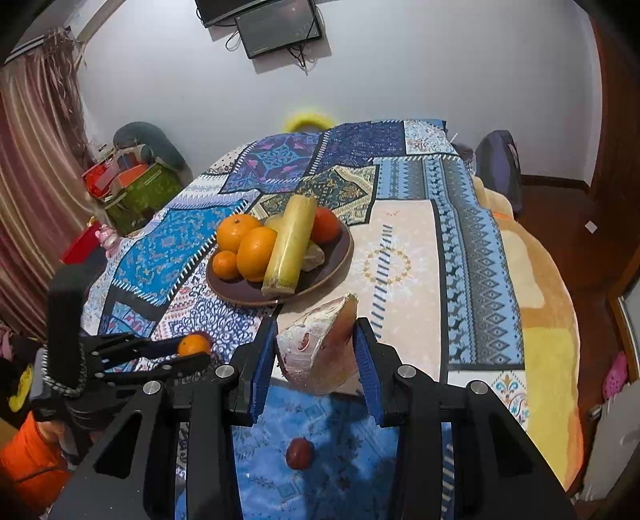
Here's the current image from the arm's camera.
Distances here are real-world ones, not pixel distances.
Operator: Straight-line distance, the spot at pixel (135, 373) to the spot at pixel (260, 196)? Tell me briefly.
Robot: Somewhere around 41.7 cm.
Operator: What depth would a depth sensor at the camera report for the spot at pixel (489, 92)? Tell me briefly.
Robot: Estimated at 82.2 cm.
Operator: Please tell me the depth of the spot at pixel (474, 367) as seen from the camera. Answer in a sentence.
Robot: I'd say 16.4 cm.
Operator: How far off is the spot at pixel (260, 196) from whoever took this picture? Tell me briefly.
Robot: Around 49.0 cm.
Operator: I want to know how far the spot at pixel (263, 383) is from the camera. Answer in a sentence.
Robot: It's 8.1 cm away.
